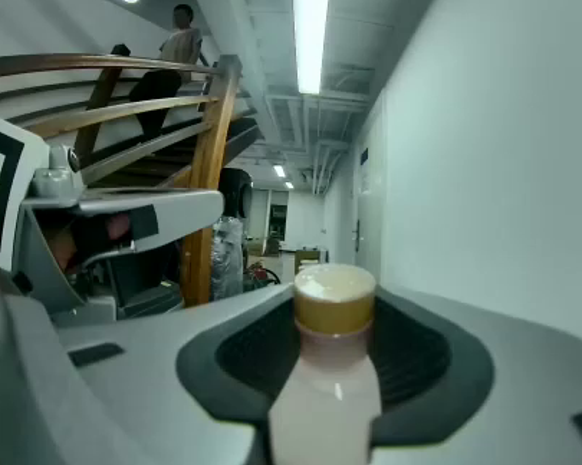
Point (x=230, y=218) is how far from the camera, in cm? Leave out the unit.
153.4
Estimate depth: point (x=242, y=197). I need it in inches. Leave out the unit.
81.1
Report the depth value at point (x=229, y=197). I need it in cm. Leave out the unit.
198.0
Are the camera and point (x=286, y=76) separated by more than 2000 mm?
No
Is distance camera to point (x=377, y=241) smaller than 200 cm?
Yes
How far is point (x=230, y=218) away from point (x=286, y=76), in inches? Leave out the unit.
43.9
